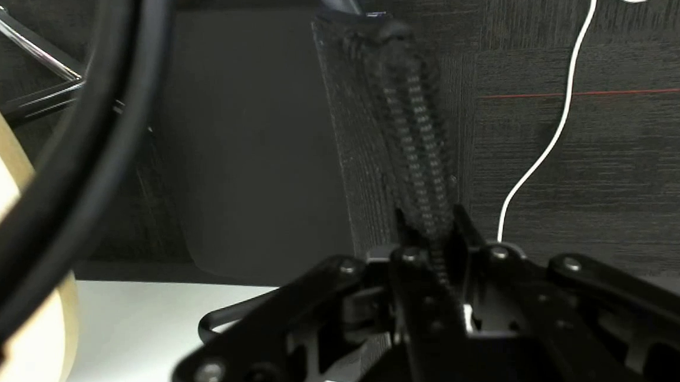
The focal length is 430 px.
[request] Tell me the distance from the viewpoint to the spot at (238, 239). No need to be exact.
[reply] It's roughly 0.79 m from the lens.
[request] How far do you reckon the floor at (605, 193) is from the spot at (545, 44)? No need to be exact.
[reply] Looks like 0.44 m.
[request] Could you estimate how much farther the spot at (541, 292) is from the camera than the spot at (464, 361)? No need to be exact.
[reply] The spot at (541, 292) is 0.02 m farther back.
[request] Between the spot at (479, 298) and the floor at (605, 193), which is at greater depth?
[reply] My answer is the floor at (605, 193).
[request] Please tell me the depth of the spot at (676, 316) as seen from the camera. No need to be exact.
[reply] 0.10 m from the camera.
[request] Which of these two is further from the camera: the spot at (545, 44), the spot at (33, 140)?
[reply] The spot at (33, 140) is further.
[request] How far off is the spot at (479, 298) from the spot at (676, 316)? No need to be exact.
[reply] My estimate is 0.05 m.
